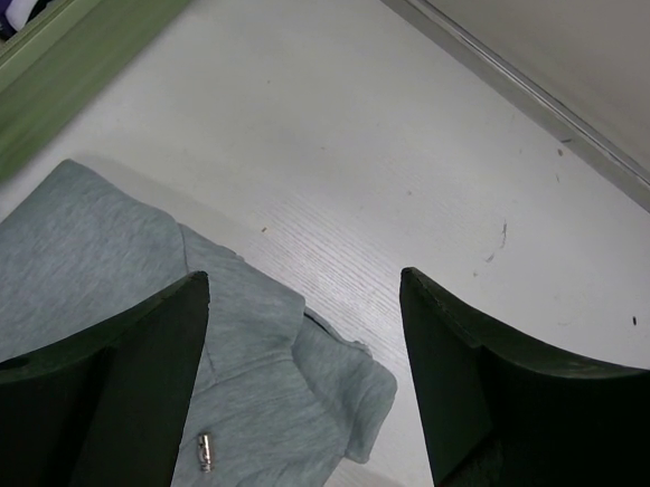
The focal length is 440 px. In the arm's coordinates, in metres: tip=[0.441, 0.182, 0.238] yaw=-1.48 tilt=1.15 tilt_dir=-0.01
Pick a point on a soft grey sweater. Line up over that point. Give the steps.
Soft grey sweater: pixel (94, 286)
Spot straight below the gripper: (265, 310)
Error right in the picture ≈ -0.110 m
Error up in the picture ≈ 0.015 m
Picture right, in the arm's axes = (cos(yaw), sin(yaw)) = (cos(-1.48), sin(-1.48)) = (0.091, -0.996)
Picture up, in the arm's axes = (-sin(yaw), cos(yaw)) = (0.996, 0.091)
Move = error right × picture right + error up × picture up = -0.110 × (0.091, -0.996) + 0.015 × (0.996, 0.091) = (0.005, 0.111) m
Target = tip + move = (0.441, 0.182) + (0.005, 0.111) = (0.446, 0.293) m
Distance to move = √(0.005² + 0.111²) = 0.111 m
Lined up to begin with (within 0.02 m)? 0.111 ≥ 0.02, so no
